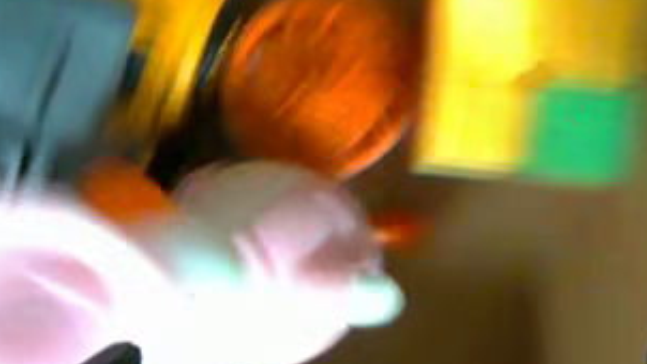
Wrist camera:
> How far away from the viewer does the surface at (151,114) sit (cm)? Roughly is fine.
That's 17 cm.
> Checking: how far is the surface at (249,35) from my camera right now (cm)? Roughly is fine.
19 cm or so.
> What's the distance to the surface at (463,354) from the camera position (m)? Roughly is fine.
0.23 m or so.
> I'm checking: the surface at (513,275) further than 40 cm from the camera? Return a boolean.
false
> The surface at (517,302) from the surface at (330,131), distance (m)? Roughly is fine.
Around 0.09 m.
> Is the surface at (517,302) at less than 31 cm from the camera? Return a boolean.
true
